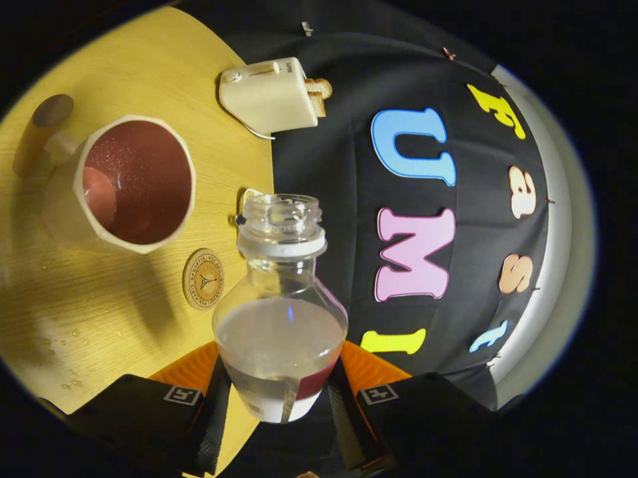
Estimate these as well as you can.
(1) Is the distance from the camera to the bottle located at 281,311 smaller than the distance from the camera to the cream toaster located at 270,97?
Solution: Yes
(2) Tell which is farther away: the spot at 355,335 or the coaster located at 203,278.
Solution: The spot at 355,335
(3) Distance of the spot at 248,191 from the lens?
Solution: Approximately 41.4 cm
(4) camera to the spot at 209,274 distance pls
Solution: Approximately 27.4 cm
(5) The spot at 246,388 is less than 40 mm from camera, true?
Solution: No
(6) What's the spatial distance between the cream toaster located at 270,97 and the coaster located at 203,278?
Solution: Approximately 36.0 cm
